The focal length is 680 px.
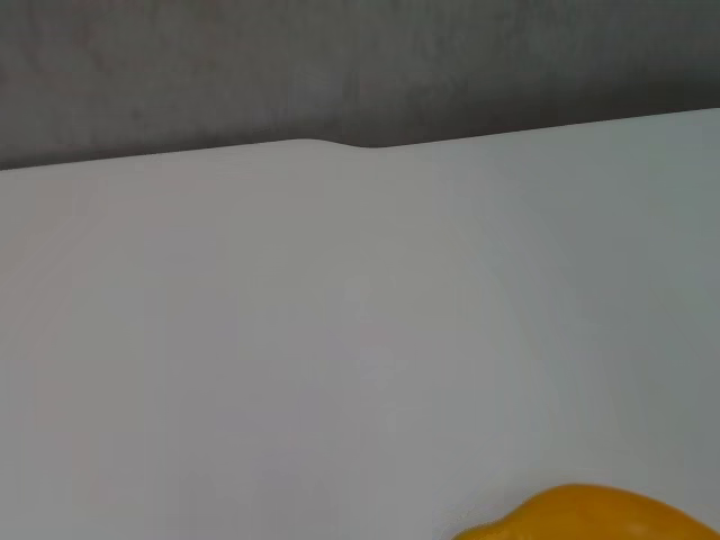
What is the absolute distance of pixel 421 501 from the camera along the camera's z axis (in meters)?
0.296

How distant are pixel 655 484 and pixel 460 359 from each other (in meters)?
0.103

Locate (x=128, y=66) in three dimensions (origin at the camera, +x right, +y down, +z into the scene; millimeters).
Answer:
(-141, -130, 437)

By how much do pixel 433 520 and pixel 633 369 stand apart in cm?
13.2

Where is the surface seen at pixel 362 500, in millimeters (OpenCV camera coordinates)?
(4, 98, 297)

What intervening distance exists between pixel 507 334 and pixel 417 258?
0.074m

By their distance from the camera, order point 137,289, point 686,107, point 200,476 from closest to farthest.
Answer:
point 200,476 → point 137,289 → point 686,107

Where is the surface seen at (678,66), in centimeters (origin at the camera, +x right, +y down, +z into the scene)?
(23.8, -15.0, 50.5)

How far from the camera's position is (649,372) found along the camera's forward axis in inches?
13.49

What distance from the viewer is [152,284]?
395mm

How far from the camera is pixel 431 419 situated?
32.5cm

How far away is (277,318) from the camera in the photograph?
1.224 ft

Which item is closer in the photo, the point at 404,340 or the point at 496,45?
the point at 404,340

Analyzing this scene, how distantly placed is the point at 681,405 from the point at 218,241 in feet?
0.875

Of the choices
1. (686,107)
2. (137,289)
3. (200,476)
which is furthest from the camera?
(686,107)

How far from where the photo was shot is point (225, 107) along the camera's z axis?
1.533 feet

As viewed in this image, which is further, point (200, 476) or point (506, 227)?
point (506, 227)

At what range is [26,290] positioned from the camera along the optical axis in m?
0.393

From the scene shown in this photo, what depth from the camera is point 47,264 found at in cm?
40.7

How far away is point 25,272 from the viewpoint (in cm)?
40.3

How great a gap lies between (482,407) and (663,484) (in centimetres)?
8.3

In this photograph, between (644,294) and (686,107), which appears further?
(686,107)

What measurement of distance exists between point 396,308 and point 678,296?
155 millimetres
